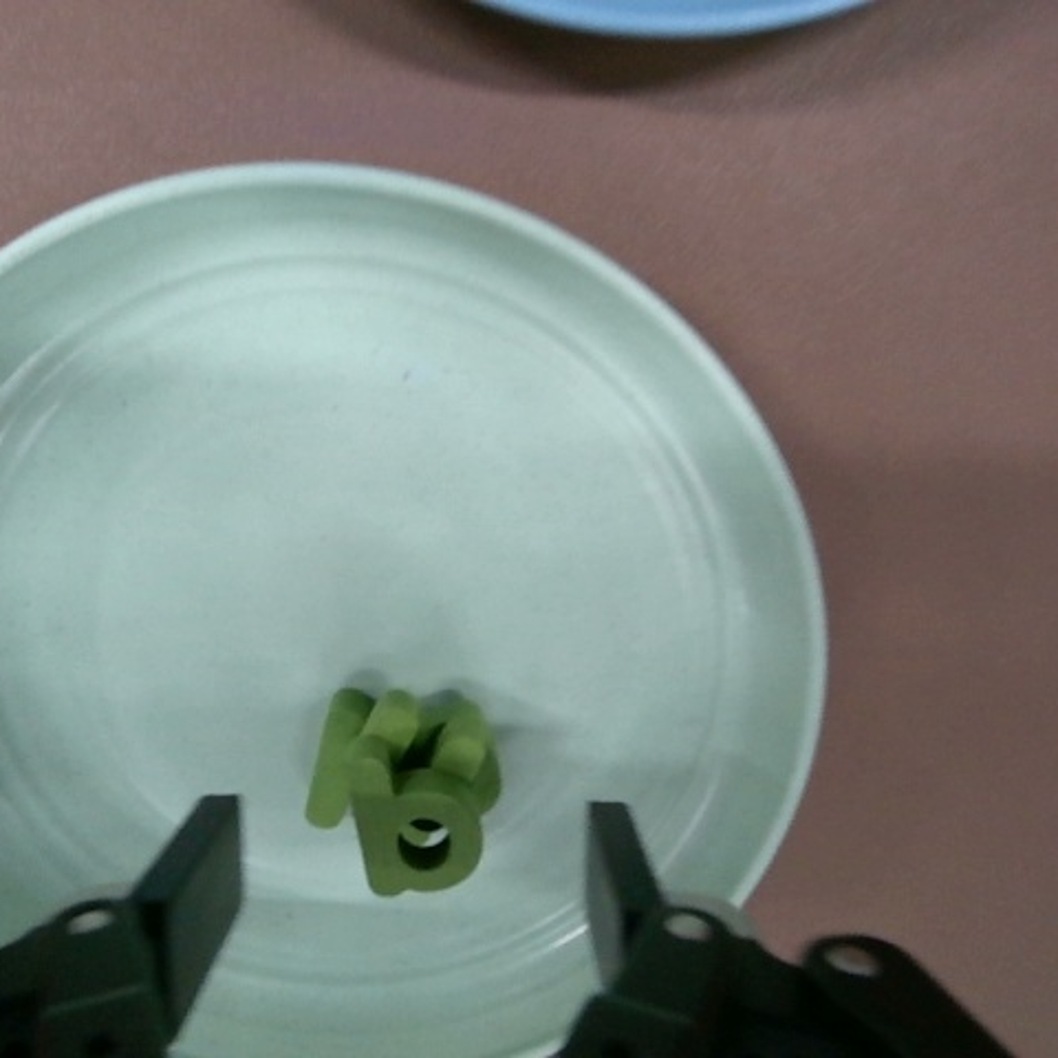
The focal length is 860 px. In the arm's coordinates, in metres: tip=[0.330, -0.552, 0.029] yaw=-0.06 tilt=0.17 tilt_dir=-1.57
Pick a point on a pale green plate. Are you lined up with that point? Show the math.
Pale green plate: pixel (256, 439)
Going straight down, the gripper lands at: (414, 861)
Error right in the picture ≈ -0.031 m
Error up in the picture ≈ 0.077 m
Picture right, in the arm's axes = (cos(yaw), sin(yaw)) = (cos(-0.06), sin(-0.06)) = (0.998, -0.060)
Picture up, in the arm's axes = (-sin(yaw), cos(yaw)) = (0.060, 0.998)
Move = error right × picture right + error up × picture up = -0.031 × (0.998, -0.060) + 0.077 × (0.060, 0.998) = (-0.026, 0.079) m
Goal = tip + move = (0.330, -0.552) + (-0.026, 0.079) = (0.304, -0.473) m
Distance to move = √((-0.026)² + 0.079²) = 0.083 m
Lined up (within 0.02 m)? 0.083 ≥ 0.02, so no
